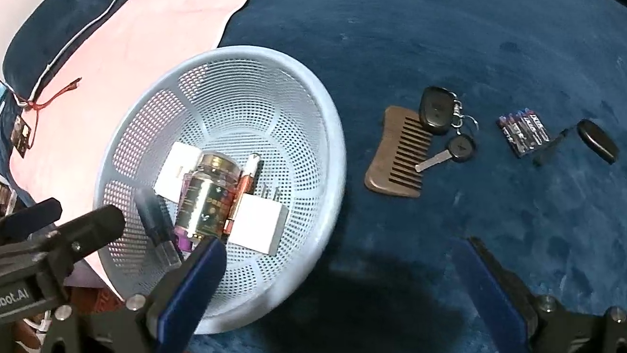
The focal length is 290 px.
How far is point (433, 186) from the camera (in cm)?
25.7
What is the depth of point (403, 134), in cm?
27.8
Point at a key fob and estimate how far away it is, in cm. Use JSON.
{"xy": [435, 108], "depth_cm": 28.1}
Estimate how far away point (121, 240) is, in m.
0.225
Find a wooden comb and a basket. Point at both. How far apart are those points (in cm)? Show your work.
Wooden comb: at (403, 144), depth ~ 27.3 cm
Basket: at (236, 101), depth ~ 30.3 cm
Offset in the image plane ~ 18.0 cm
Depth offset = 30.3 - 27.3 = 3.0 cm
Distance = sqrt(offset in the image plane**2 + depth offset**2) = sqrt(18.0**2 + 3.0**2) = 18.2 cm
